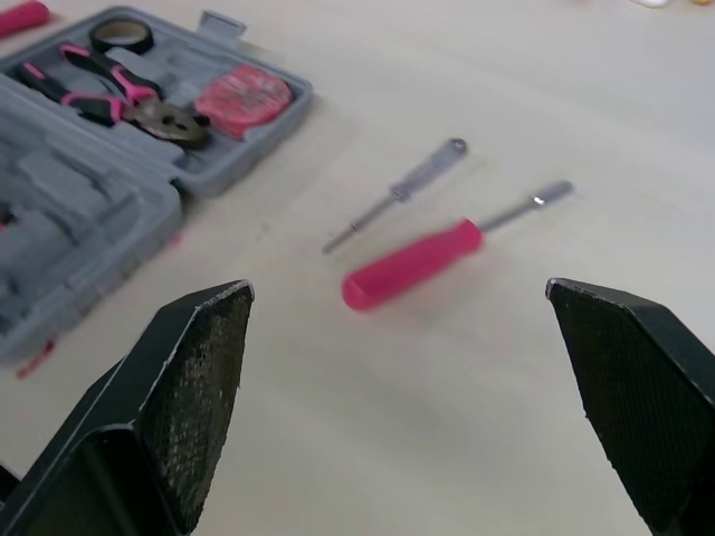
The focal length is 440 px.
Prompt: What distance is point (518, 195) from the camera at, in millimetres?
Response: 284 mm

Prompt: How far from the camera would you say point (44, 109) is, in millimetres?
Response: 275 mm

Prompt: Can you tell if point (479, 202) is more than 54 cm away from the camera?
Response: no

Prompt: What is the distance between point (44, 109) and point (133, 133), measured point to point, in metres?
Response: 0.062 m

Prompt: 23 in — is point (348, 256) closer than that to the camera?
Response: yes

